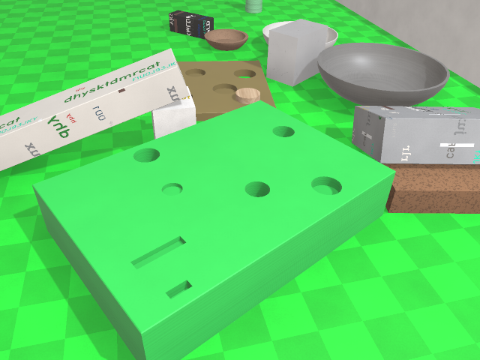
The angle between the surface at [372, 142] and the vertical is 0 degrees.
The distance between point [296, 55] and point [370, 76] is 4 inches.
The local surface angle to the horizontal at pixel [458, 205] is 90 degrees.
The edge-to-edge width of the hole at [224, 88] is 1 inch.
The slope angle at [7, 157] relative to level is 90 degrees.
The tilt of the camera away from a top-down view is 53 degrees.
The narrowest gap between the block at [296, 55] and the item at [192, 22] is 6 inches.
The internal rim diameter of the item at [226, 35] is 2 inches.
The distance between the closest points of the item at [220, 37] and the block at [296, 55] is 3 inches.
